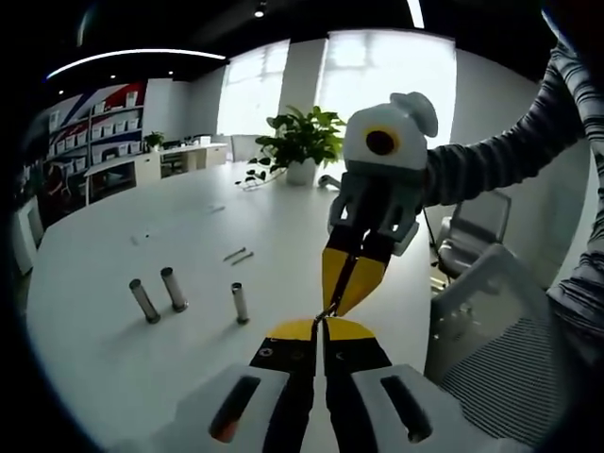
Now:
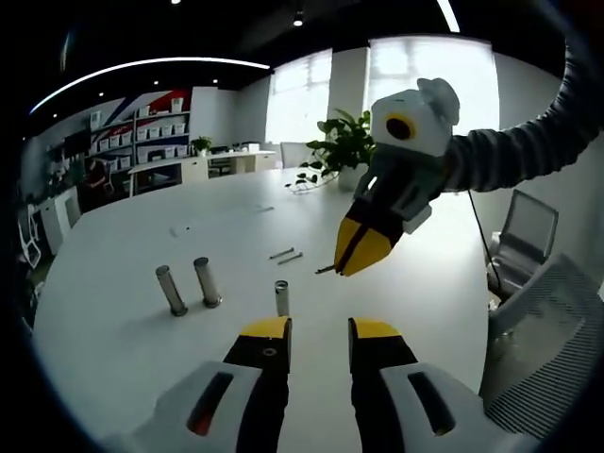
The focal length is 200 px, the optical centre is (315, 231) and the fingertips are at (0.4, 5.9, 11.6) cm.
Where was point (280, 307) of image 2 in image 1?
[238, 307]
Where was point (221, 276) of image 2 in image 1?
[184, 281]
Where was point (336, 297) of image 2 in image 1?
[291, 294]
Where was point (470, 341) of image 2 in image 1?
[415, 323]
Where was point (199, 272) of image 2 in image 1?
[166, 281]
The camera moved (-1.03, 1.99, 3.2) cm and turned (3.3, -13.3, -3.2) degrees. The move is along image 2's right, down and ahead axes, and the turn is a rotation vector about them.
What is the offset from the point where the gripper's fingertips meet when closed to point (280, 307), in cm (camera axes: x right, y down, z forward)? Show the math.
Same point in image 1: (238, 307)
Lens distortion: small
With the camera's turn undone = (238, 307) rotated by (-3.3, 13.3, 3.2) degrees = (282, 312)
Shift in y = 312 - 307 = 5 px, too small to triangulate
Depth by eye ≈ 19.2 cm
Right of the camera ≈ -3.6 cm
Down from the camera ≈ 7.8 cm
Offset = (right, down, depth) - fingertips = (-3.6, 7.8, 19.2) - (0.4, 5.9, 11.6) = (-4.0, 1.9, 7.6) cm
Between the fingers? no
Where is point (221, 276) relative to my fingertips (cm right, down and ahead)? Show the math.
Same point in image 1: (184, 281)
Lens distortion: too large to triangulate
Depth by eye ≈ 27.7 cm
Right of the camera ≈ -14.4 cm
Down from the camera ≈ 6.9 cm
Offset = (right, down, depth) - fingertips = (-14.4, 6.9, 27.7) - (0.4, 5.9, 11.6) = (-14.8, 1.0, 16.1) cm
Between the fingers? no
